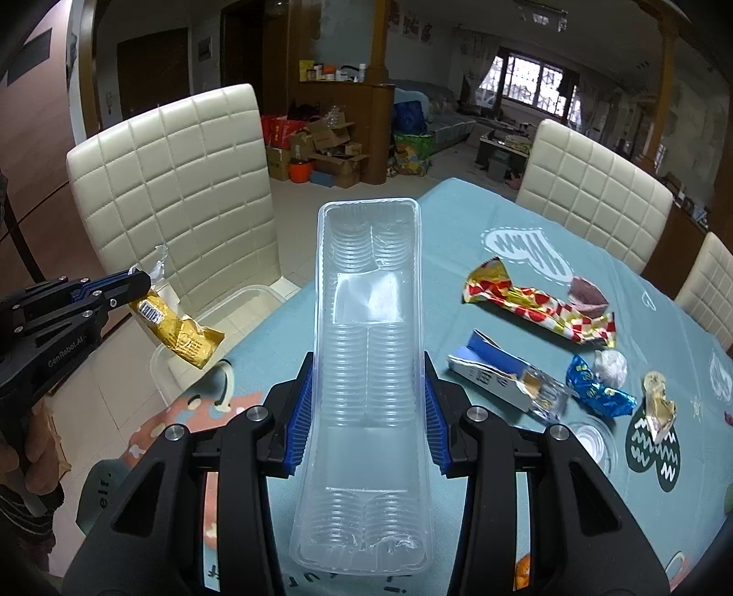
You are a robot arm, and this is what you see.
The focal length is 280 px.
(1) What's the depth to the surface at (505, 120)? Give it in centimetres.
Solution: It's about 425.7 centimetres away.
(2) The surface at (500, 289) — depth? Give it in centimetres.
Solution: About 28.8 centimetres.
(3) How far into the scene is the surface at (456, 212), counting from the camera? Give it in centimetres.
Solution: The camera is 43.6 centimetres from the surface at (456, 212).
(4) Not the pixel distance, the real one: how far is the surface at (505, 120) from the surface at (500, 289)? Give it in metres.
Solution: About 5.806 metres, straight-line.
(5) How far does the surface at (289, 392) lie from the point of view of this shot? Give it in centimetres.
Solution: 9.1 centimetres from the camera.
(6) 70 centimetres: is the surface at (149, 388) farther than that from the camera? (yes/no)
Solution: yes
